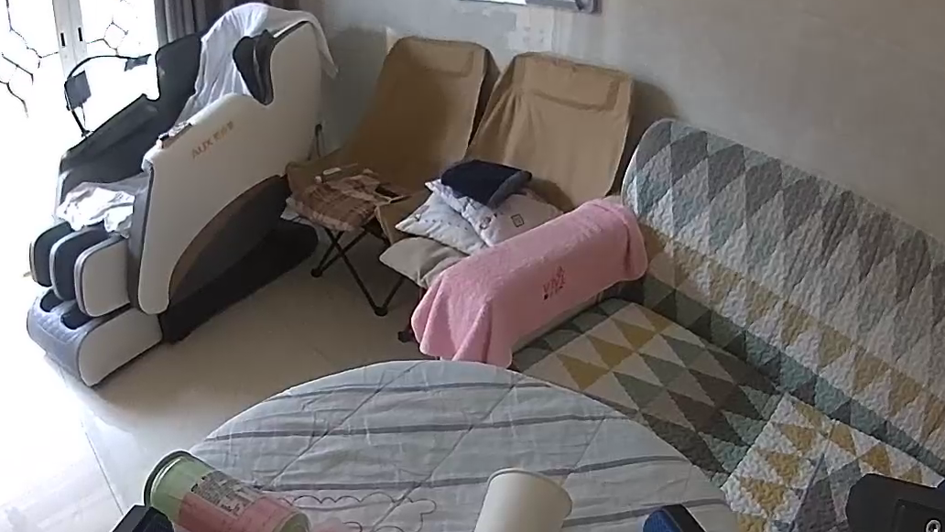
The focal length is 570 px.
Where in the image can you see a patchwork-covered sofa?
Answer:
[874, 368]
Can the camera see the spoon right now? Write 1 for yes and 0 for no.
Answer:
0
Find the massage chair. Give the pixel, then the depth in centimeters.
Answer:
[198, 201], 169 cm
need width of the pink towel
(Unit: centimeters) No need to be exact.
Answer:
The pink towel has a width of 21 cm.
